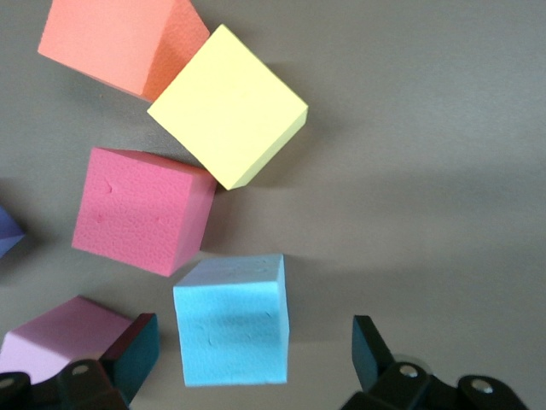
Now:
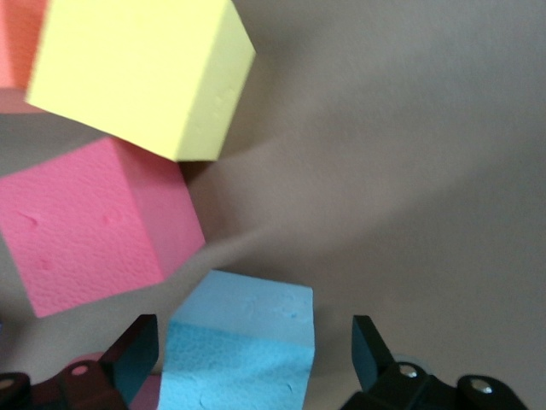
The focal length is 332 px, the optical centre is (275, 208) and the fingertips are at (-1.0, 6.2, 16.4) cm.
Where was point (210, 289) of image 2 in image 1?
[204, 268]
